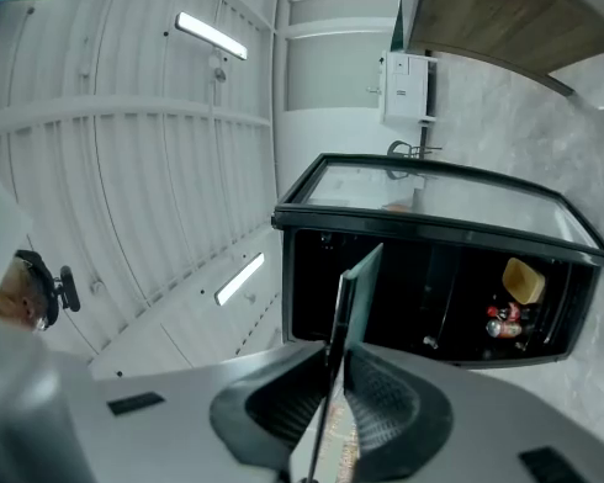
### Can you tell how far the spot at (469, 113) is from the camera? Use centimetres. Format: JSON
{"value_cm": 107.2}

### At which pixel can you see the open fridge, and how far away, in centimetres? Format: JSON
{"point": [303, 284], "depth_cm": 49.0}

